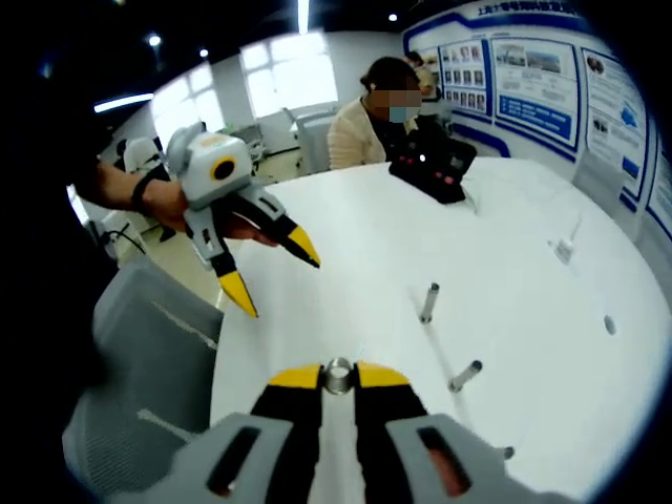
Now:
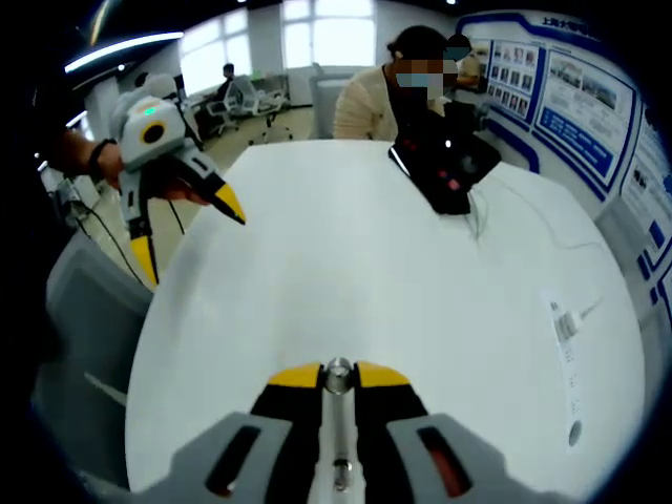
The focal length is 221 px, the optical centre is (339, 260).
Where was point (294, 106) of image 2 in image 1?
[271, 154]
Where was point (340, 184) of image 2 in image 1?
[363, 199]
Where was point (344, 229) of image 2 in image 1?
[382, 228]
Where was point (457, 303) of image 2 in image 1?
[480, 255]
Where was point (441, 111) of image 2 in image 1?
[415, 127]
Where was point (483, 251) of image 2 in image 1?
[484, 220]
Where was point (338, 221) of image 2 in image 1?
[374, 223]
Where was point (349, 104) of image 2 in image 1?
[340, 138]
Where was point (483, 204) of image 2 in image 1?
[473, 190]
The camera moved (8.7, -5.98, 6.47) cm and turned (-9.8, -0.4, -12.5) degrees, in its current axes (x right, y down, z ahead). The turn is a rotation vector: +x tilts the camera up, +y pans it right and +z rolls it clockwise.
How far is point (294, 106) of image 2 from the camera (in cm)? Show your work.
Match in image 1: (271, 154)
Lens distortion: too large to triangulate
Depth by eye ~ 343.3 cm
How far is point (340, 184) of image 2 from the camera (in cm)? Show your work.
Match in image 1: (363, 199)
Lens distortion: small
With the camera's turn undone = (363, 199) rotated by (9.8, 0.4, 12.5) degrees = (384, 164)
Parallax in x = 384 - 340 = 44 px
Pixels from centre = 384 - 339 = 45 px
Depth = (focal length * move right - pixels from centre * move ahead) / parallax = (221 * 8.7 - 45 * 6.47) / 44 = (1922.7 - 291.15) / 44 = 1631.55 / 44 = 37.1 cm
